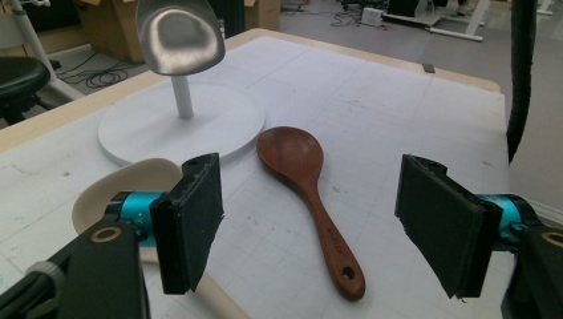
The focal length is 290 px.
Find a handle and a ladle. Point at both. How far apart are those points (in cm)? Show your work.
Handle: pixel (344, 270), depth ~ 22.2 cm
Ladle: pixel (290, 149), depth ~ 33.4 cm
Gap across the image ~ 10.5 cm
Depth gap = 33.4 - 22.2 = 11.2 cm
Straight-line distance = sqrt(gap across the image**2 + depth gap**2) = sqrt(10.5**2 + 11.2**2) = 15.4 cm
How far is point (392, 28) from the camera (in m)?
3.158
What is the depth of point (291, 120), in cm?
40.0
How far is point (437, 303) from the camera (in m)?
0.215
